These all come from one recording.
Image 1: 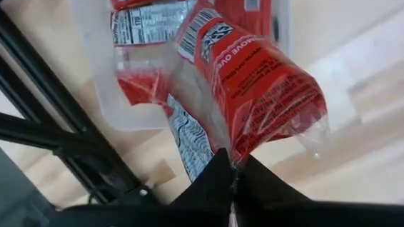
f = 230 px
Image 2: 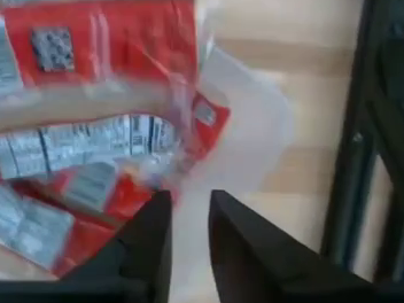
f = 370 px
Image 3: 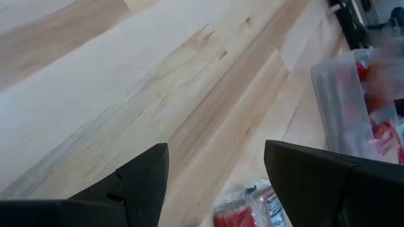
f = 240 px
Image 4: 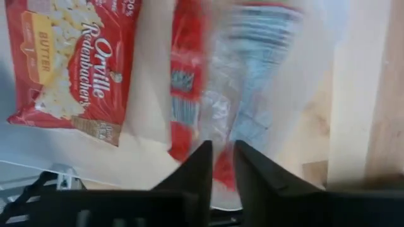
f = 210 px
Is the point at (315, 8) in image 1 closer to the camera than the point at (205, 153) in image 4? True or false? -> false
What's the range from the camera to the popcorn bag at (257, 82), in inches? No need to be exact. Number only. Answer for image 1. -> 4
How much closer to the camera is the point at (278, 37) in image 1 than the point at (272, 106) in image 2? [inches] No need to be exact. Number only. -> 2
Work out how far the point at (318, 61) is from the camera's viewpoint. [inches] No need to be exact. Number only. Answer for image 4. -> 6
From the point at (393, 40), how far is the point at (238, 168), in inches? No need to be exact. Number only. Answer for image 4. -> 6
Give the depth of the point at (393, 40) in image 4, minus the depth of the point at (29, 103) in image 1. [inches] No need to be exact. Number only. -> -7
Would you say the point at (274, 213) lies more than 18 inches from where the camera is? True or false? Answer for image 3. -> false
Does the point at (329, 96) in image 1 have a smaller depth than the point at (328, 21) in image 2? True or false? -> true
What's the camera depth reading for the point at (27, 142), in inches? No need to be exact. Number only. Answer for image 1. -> 10
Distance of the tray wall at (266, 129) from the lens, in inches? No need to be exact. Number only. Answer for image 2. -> 11
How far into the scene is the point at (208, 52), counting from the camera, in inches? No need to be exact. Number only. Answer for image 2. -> 10
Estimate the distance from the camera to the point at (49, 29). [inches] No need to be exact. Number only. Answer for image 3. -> 6
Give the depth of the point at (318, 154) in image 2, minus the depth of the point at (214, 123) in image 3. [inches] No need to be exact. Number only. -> 2
